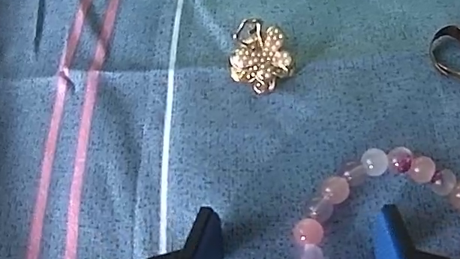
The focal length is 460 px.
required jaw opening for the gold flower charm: 22mm
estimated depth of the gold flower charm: 152mm
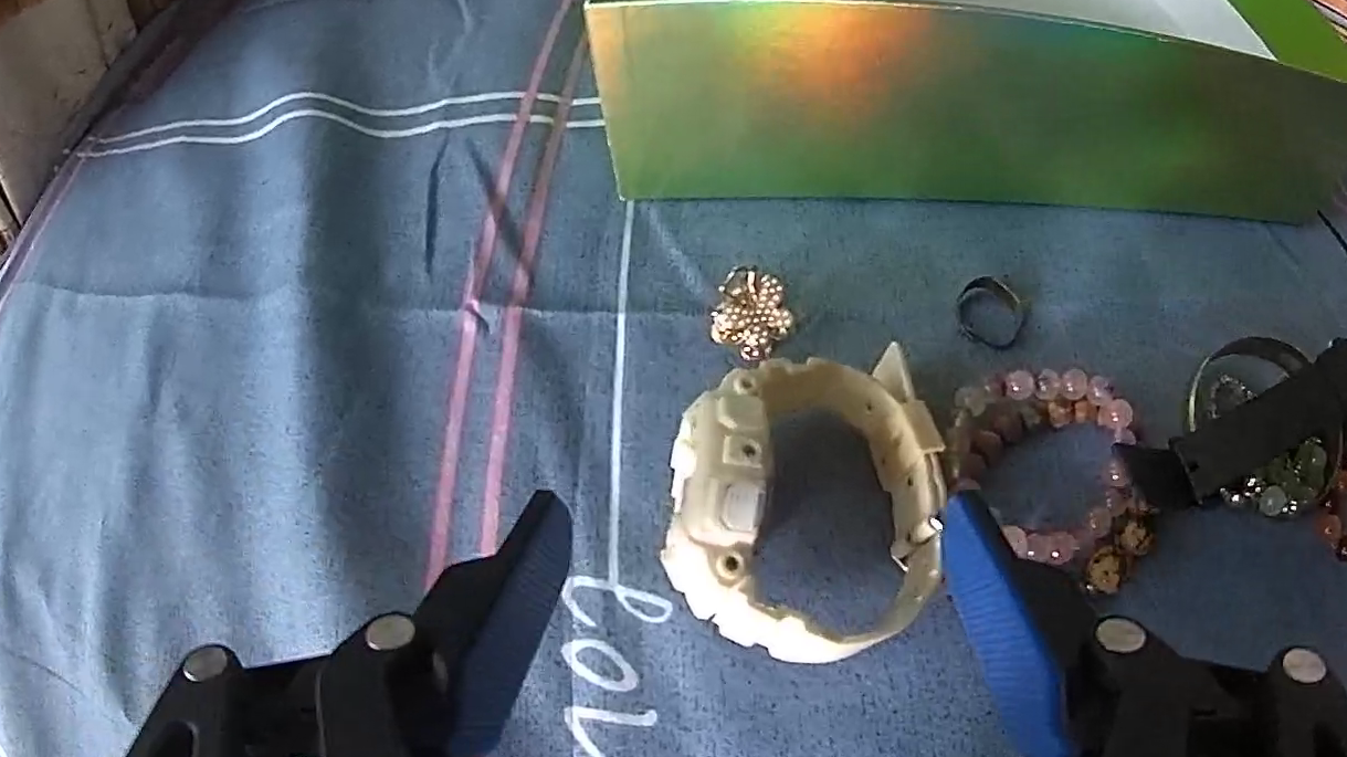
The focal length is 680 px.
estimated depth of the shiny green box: 151mm
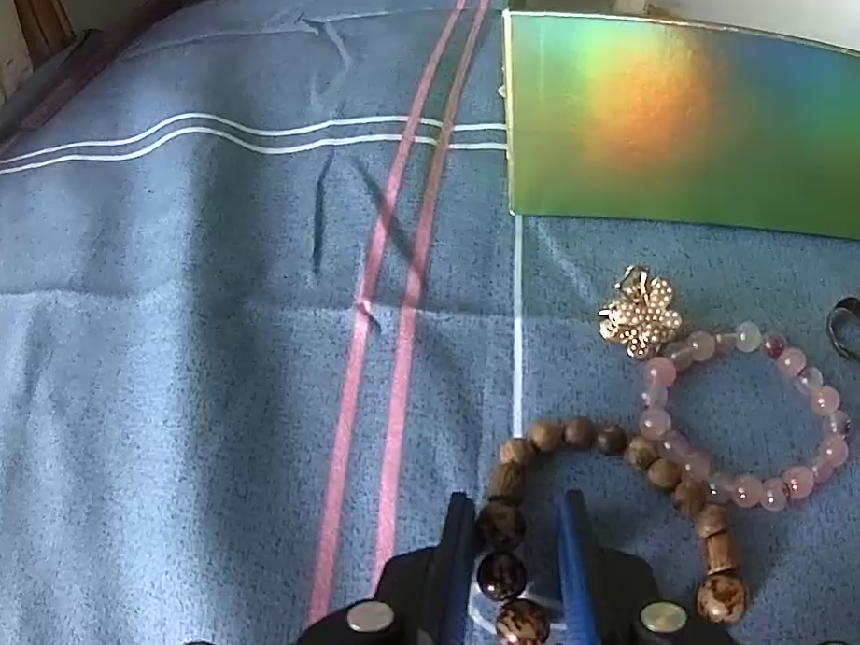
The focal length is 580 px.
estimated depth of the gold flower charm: 147mm
